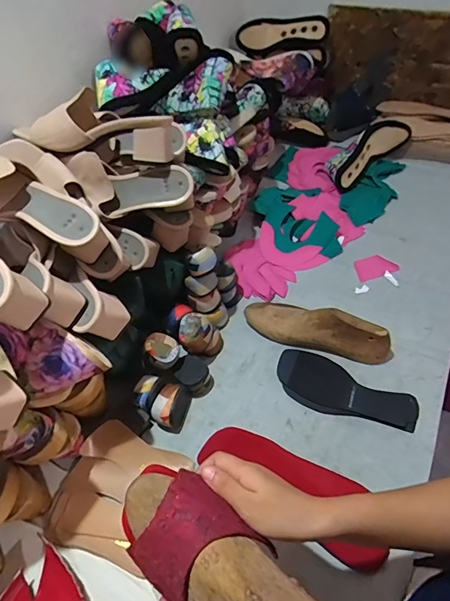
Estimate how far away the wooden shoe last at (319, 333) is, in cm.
67.6
